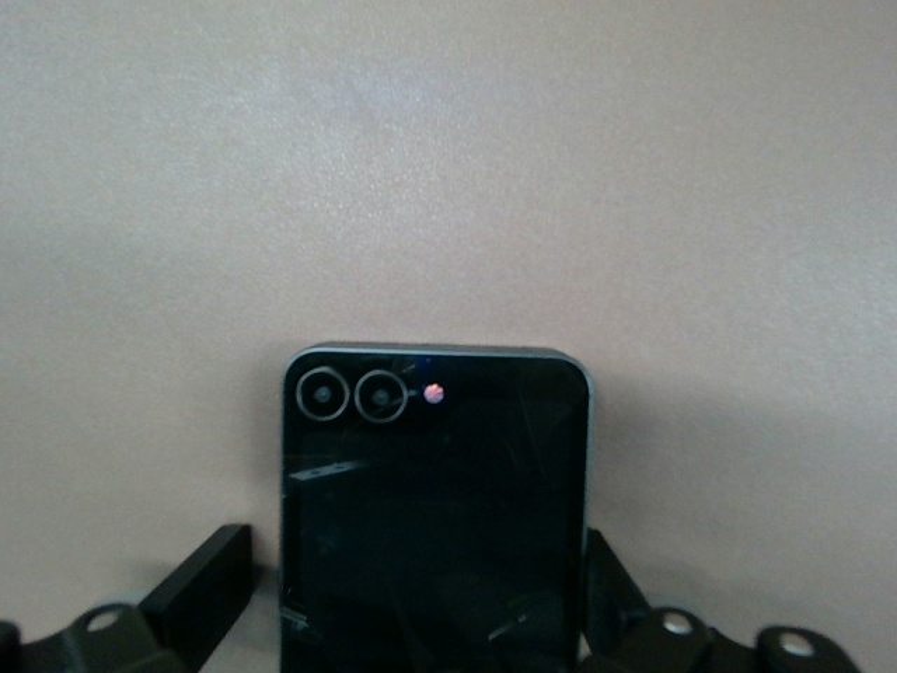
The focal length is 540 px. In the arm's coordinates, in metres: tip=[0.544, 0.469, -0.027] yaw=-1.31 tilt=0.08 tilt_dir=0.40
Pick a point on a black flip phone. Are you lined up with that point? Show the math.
Black flip phone: at (435, 484)
Going straight down, the gripper lands at: (416, 536)
Error right in the image ≈ 0.008 m
Error up in the image ≈ 0.026 m
Image right, in the arm's axes = (cos(yaw), sin(yaw)) = (cos(-1.31), sin(-1.31)) = (0.258, -0.966)
Image up, in the arm's axes = (-sin(yaw), cos(yaw)) = (0.966, 0.258)
Move = error right × image right + error up × image up = 0.008 × (0.258, -0.966) + 0.026 × (0.966, 0.258) = (0.027, -0.001) m
Goal = tip + move = (0.544, 0.469) + (0.027, -0.001) = (0.571, 0.468) m
Distance to move = √(0.027² + (-0.001)²) = 0.027 m
Lined up (within 0.02 m)? 0.027 ≥ 0.02, so no
